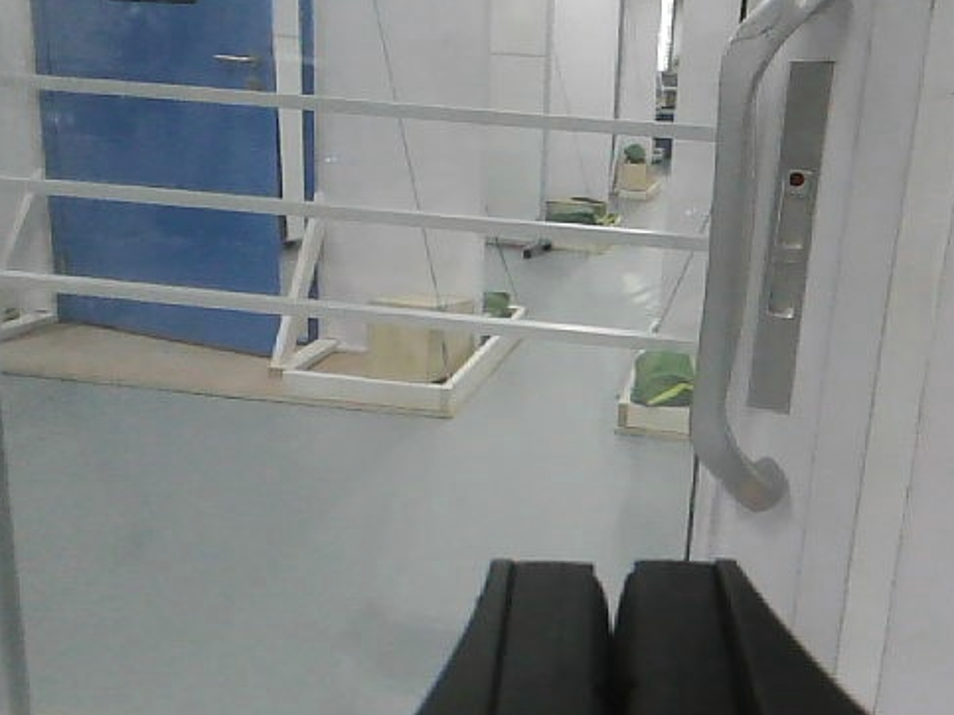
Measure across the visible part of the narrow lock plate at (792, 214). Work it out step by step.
Physical span ≈ 20.1 cm
Opposite edges: (767, 408), (812, 62)
Span in pixels = √((812 − 767)² + (408 − 62)²) = 349 px
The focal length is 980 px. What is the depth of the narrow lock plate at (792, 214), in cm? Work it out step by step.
Distance from the camera = focal length × physical span ÷ span in pixels = 980 × 20.1 ÷ 349 = 56.4 cm
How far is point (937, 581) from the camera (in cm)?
62.2
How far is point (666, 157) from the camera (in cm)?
58.8
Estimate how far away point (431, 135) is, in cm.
60.8
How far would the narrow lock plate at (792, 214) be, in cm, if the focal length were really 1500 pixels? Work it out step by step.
Distance from the camera = focal length × physical span ÷ span in pixels = 1500 × 20.1 ÷ 349 = 86.4 cm
